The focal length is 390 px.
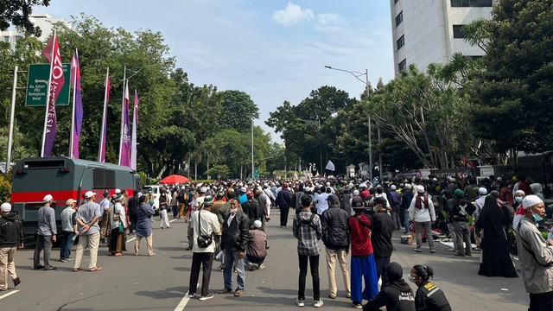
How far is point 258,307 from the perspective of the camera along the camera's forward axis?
6.09 metres

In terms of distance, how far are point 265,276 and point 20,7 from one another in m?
12.9

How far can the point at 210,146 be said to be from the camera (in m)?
69.9

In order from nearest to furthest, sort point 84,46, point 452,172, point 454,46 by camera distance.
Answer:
point 452,172
point 84,46
point 454,46

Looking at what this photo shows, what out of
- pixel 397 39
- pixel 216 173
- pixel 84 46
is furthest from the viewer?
pixel 216 173

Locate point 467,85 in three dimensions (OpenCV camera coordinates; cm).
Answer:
(1057, -389, 2167)

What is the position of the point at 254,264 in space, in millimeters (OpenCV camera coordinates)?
(-503, 2496, 8961)

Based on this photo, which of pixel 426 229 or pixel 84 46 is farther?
pixel 84 46

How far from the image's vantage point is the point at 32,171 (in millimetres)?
12305

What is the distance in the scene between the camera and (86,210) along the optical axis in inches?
376

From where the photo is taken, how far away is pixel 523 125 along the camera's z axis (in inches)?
667

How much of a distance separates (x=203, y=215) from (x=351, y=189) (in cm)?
798

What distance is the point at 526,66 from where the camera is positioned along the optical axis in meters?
16.9

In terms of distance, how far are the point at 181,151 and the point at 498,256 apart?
38.4m

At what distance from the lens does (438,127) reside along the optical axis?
2784 cm

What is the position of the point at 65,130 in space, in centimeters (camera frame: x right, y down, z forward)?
(-1551, -181, 2881)

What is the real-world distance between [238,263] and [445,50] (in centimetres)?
3999

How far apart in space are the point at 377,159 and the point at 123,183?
91.0ft

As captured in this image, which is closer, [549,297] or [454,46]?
[549,297]

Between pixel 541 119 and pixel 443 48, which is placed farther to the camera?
pixel 443 48

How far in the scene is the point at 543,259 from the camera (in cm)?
428

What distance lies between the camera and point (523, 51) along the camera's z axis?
16.7 meters

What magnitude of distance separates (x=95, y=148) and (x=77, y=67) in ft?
39.8
